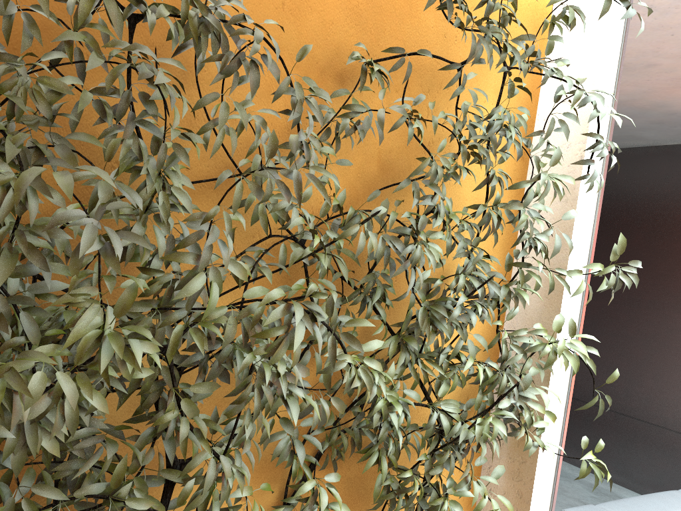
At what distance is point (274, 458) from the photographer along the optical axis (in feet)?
5.49

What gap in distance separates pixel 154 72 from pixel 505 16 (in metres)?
1.13

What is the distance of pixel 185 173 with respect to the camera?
5.31ft

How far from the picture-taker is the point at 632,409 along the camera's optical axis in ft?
16.8

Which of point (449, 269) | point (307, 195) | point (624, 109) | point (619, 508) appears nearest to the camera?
point (307, 195)

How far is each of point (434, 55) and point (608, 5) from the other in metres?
0.59

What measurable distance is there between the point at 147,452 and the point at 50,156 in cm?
69

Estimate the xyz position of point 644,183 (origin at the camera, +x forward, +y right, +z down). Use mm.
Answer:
(5287, 2728, -641)

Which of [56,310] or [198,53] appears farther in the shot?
[198,53]

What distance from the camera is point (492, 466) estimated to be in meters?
2.34

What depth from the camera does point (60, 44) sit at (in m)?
1.28

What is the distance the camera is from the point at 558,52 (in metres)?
2.33

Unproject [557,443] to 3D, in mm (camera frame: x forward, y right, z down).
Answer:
(2230, 821, 710)

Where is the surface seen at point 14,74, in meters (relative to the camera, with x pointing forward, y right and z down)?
(1.18, -0.65, -0.36)

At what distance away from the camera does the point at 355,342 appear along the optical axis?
4.35 feet

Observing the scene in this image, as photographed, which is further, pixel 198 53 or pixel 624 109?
pixel 624 109

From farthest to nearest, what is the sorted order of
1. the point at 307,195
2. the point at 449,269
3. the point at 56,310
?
the point at 449,269 → the point at 307,195 → the point at 56,310

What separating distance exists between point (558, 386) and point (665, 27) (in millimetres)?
2007

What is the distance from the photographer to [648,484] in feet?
16.2

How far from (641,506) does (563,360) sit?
137 centimetres

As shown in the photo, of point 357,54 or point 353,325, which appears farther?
point 357,54

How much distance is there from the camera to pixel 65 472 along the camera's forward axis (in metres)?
1.28

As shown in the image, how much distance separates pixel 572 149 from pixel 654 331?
352cm
